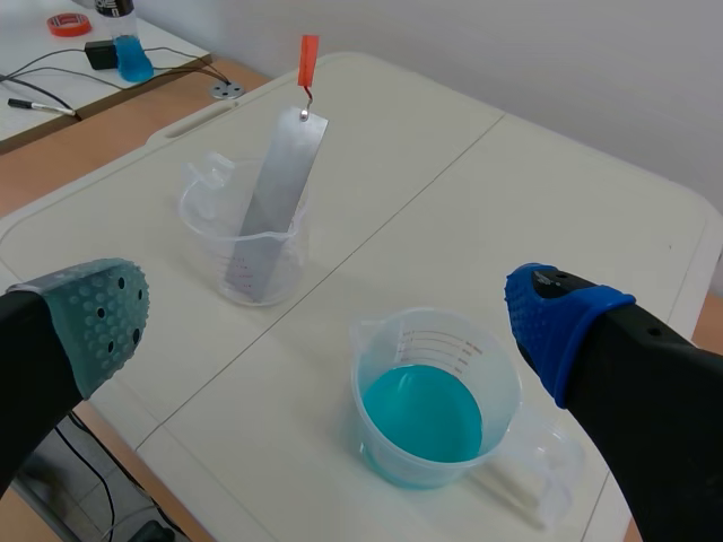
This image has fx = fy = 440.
1. How much distance separates the camera from the spot at pixel (x=218, y=253)?
around 301 millimeters
2. Report the point-to-point distance between the spot at pixel (x=218, y=253) and the spot at pixel (x=646, y=274).
around 387 millimeters
3. distance from camera to the spot at pixel (x=511, y=29)?
around 639 millimeters
4. Which is closer to the camera if you compare the spot at pixel (x=60, y=233) and the spot at pixel (x=571, y=429)?
the spot at pixel (x=571, y=429)
5. distance camera the spot at pixel (x=646, y=274)
around 418 millimeters
6. Quick one: depth of the spot at pixel (x=695, y=113)?
around 570 millimeters
7. Estimate depth: the spot at pixel (x=356, y=282).
around 389 millimeters
